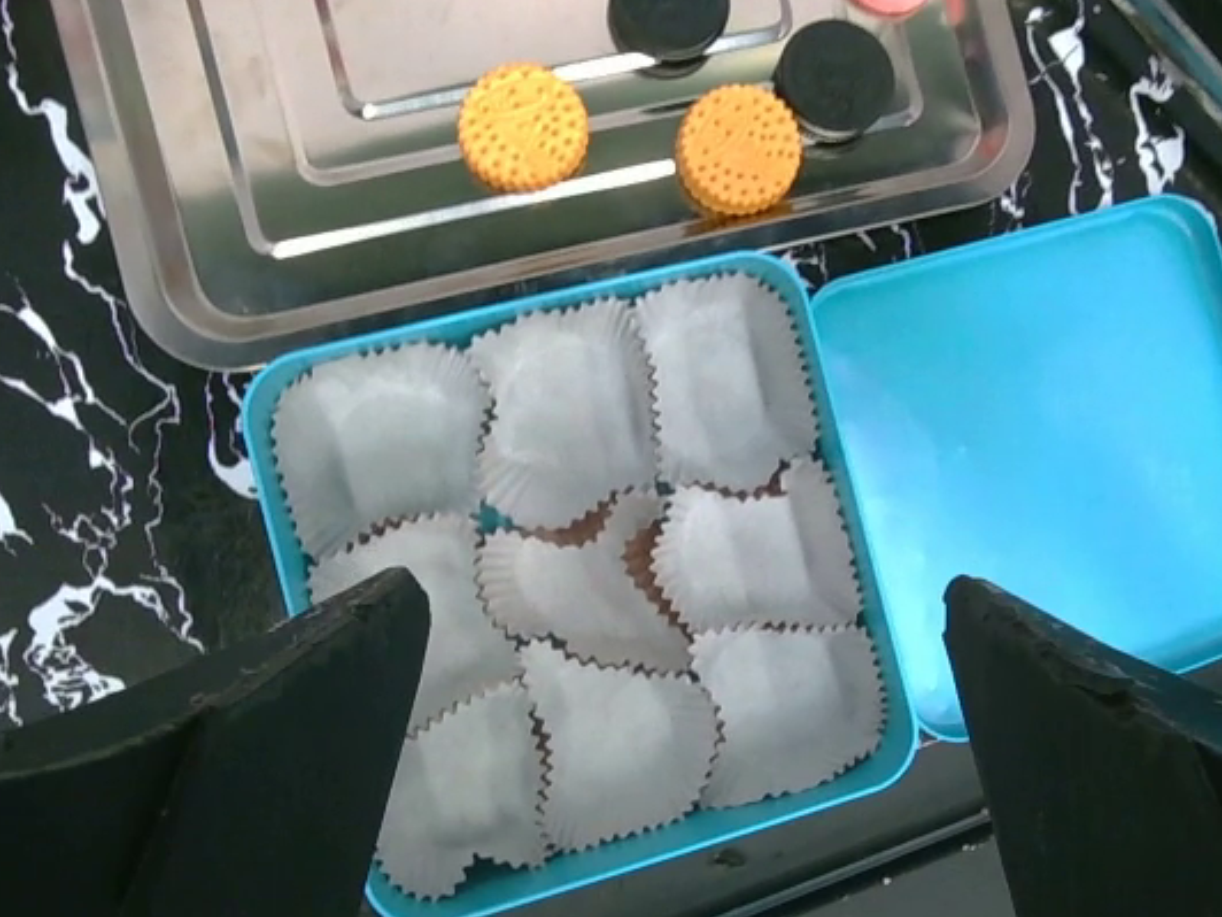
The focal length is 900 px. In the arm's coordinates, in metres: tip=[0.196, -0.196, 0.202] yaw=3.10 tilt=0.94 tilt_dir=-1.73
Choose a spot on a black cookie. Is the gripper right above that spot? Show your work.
Black cookie: at (832, 74)
Where the gripper would land: (623, 570)
Gap right in the picture ≈ 0.079 m
Gap up in the picture ≈ 0.191 m
Picture right, in the arm's axes = (cos(yaw), sin(yaw)) = (cos(3.10), sin(3.10)) = (-0.999, 0.042)
Picture up, in the arm's axes = (-sin(yaw), cos(yaw)) = (-0.042, -0.999)
Move = gap right × picture right + gap up × picture up = 0.079 × (-0.999, 0.042) + 0.191 × (-0.042, -0.999) = (-0.087, -0.187) m
New position = tip + move = (0.196, -0.196) + (-0.087, -0.187) = (0.109, -0.383) m
Distance to move = √((-0.087)² + (-0.187)²) = 0.206 m
Lined up (within 0.02 m)? 0.206 ≥ 0.02, so no
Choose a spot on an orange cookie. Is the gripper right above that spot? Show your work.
Orange cookie: at (522, 120)
Where the gripper would land: (623, 570)
Gap right in the picture ≈ -0.039 m
Gap up in the picture ≈ 0.165 m
Picture right, in the arm's axes = (cos(yaw), sin(yaw)) = (cos(3.10), sin(3.10)) = (-0.999, 0.042)
Picture up, in the arm's axes = (-sin(yaw), cos(yaw)) = (-0.042, -0.999)
Move = gap right × picture right + gap up × picture up = -0.039 × (-0.999, 0.042) + 0.165 × (-0.042, -0.999) = (0.032, -0.166) m
New position = tip + move = (0.196, -0.196) + (0.032, -0.166) = (0.228, -0.362) m
Distance to move = √(0.032² + (-0.166)²) = 0.169 m
Lined up (within 0.02 m)? 0.169 ≥ 0.02, so no
